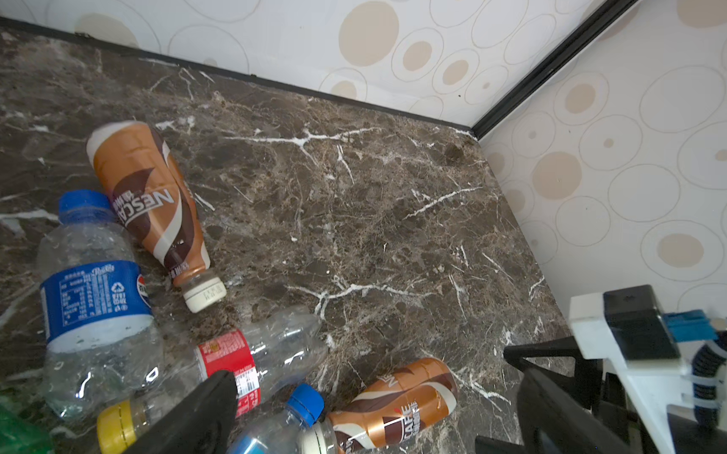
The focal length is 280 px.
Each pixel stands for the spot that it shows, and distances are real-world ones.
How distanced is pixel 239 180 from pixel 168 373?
19.9 centimetres

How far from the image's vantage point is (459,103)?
67.9 cm

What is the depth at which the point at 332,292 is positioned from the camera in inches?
13.85

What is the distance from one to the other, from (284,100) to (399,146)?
0.218 meters

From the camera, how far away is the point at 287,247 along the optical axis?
0.348 m

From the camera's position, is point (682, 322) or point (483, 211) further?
point (483, 211)

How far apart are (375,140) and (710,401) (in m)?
0.469

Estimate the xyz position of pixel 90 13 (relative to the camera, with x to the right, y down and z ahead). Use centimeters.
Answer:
(-31.7, -23.3, 34.5)

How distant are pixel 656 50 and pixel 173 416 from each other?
0.794 metres

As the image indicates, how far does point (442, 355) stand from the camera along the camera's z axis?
39.2 cm

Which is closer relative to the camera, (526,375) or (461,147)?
(526,375)

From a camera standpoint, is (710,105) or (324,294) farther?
(710,105)

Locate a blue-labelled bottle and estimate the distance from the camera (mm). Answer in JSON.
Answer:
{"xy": [91, 297], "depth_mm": 202}

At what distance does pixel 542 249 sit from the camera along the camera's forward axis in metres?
0.673

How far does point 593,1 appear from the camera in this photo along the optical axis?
0.521 metres

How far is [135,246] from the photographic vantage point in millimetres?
277

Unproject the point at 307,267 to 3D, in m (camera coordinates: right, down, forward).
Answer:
(-0.066, 0.046, 0.349)

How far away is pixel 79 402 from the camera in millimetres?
182
